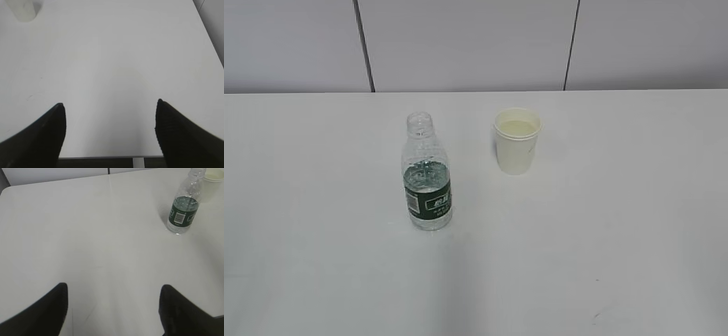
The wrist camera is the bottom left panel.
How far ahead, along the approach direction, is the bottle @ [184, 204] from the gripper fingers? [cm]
about 31.9 centimetres

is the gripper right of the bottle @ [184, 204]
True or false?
false

